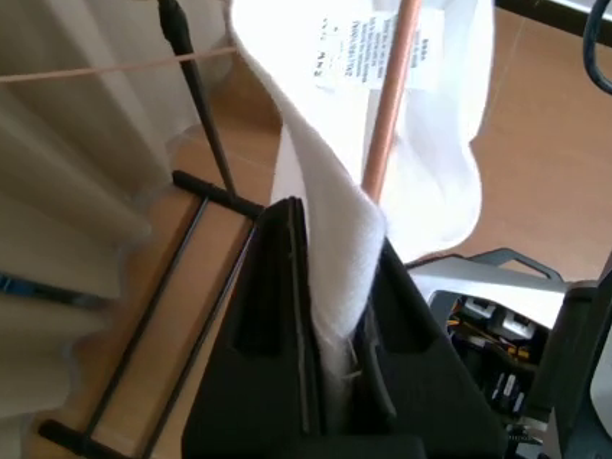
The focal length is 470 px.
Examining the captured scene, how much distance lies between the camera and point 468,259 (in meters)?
1.10

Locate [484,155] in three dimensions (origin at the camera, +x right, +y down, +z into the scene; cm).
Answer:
(52.6, -22.1, 142.3)

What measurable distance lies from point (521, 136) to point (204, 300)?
3.487 feet

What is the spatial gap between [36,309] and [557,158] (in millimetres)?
1441

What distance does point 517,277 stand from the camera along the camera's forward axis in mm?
1041

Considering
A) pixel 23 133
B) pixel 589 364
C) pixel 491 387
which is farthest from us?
pixel 491 387

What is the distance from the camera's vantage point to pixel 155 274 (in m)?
1.32

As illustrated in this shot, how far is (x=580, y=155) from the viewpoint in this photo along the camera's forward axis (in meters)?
1.43

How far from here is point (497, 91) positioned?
147.7 centimetres

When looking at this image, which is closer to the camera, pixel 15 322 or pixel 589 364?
pixel 589 364

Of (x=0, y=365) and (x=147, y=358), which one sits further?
(x=147, y=358)

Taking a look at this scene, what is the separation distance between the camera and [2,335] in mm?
891

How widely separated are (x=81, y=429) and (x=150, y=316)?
0.34 meters

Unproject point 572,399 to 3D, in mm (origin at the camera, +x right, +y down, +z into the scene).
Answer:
(234, 150, 422)

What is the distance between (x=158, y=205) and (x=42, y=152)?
2.038 ft

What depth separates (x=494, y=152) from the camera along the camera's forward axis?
1436mm

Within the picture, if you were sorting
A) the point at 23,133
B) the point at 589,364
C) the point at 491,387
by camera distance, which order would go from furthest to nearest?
the point at 491,387 → the point at 23,133 → the point at 589,364

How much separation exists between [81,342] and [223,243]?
0.48 metres

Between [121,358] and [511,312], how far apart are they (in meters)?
1.00

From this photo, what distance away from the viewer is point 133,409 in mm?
1221

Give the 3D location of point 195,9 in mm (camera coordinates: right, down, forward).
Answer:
(-233, -463, 973)

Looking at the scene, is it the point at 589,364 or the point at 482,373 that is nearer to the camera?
the point at 589,364

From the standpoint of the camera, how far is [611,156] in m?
1.43
